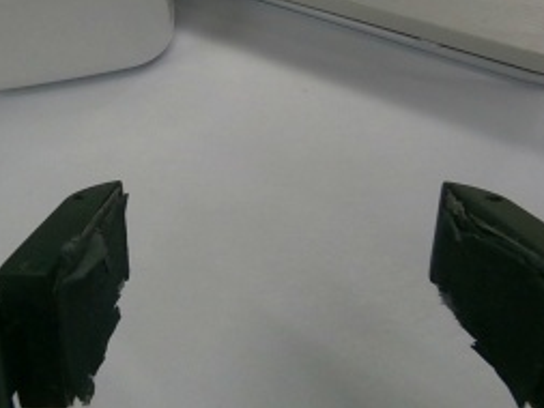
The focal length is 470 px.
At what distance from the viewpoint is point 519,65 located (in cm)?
21.7

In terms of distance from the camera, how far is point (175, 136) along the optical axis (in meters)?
0.214

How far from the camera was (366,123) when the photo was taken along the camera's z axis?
212 mm

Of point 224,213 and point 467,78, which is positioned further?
point 467,78

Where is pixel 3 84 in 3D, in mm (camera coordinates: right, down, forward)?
(-140, -62, 231)

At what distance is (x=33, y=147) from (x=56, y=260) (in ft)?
0.569

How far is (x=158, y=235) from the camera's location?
18.3cm

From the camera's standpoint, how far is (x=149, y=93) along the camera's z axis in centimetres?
23.3

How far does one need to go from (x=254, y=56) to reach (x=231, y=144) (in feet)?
0.210

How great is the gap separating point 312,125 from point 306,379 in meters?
0.112

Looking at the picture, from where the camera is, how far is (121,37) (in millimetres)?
224

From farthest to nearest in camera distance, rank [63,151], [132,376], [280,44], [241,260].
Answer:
1. [280,44]
2. [63,151]
3. [241,260]
4. [132,376]

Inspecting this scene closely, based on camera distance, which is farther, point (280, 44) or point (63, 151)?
point (280, 44)

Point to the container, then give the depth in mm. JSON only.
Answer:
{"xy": [35, 3], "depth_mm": 199}

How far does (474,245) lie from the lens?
0.085 meters

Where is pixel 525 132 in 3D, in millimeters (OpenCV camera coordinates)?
(107, -31, 205)

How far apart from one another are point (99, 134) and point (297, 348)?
0.446 feet

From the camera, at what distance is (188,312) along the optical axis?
0.163 metres
